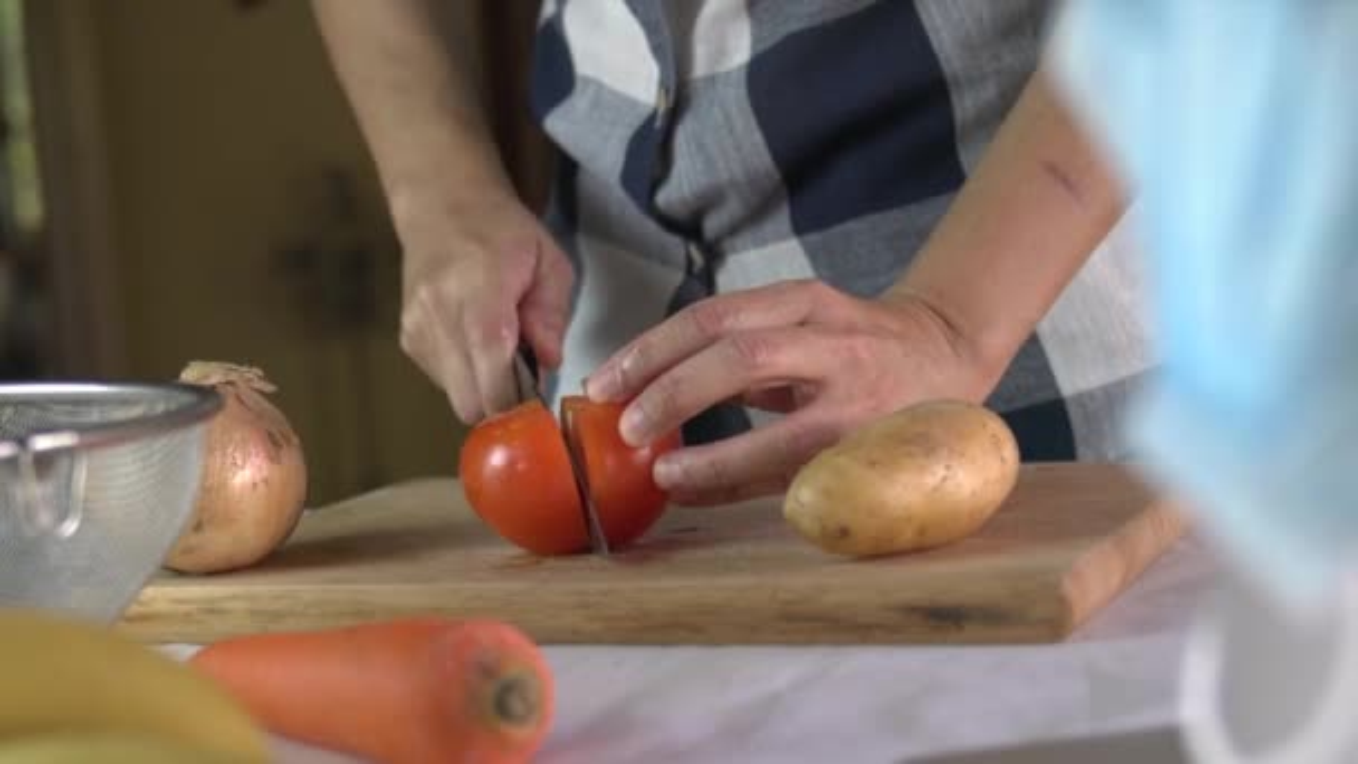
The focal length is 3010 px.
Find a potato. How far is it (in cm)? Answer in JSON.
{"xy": [905, 481], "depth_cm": 116.1}
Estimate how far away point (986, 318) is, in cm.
134.8
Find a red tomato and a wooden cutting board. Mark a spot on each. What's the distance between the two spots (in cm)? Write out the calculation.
Red tomato: at (546, 476), depth ~ 126.8 cm
Wooden cutting board: at (684, 573), depth ~ 118.4 cm
Difference across the image ~ 6.8 cm
Depth difference = 126.8 - 118.4 = 8.4 cm
Distance = sqrt(difference across the image**2 + depth difference**2) = sqrt(6.8**2 + 8.4**2) = 10.8 cm
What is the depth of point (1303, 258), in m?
0.731
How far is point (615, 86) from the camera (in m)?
1.567
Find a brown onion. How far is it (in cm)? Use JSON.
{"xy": [242, 476], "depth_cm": 127.2}
